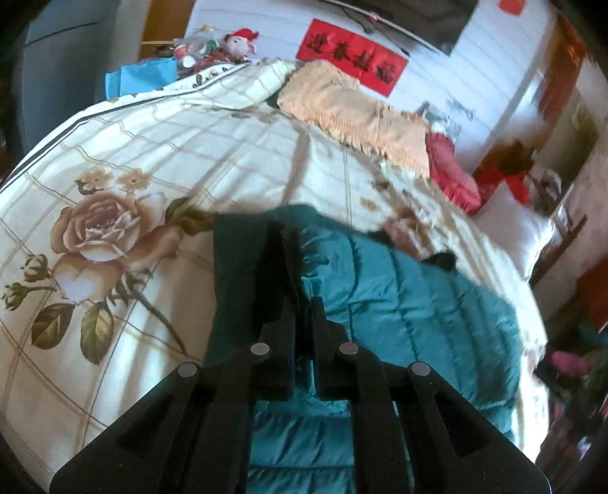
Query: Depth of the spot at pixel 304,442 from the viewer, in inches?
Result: Somewhere near 4.9 in.
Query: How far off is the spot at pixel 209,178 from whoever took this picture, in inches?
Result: It's about 12.3 in away.
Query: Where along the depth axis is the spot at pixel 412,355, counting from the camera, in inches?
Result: Looks like 6.4 in.
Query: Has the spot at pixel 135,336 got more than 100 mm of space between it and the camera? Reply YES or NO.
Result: YES.
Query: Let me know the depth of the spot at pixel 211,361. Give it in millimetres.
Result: That's 144 mm.
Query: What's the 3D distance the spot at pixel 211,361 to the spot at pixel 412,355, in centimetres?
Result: About 15.7 cm apart.
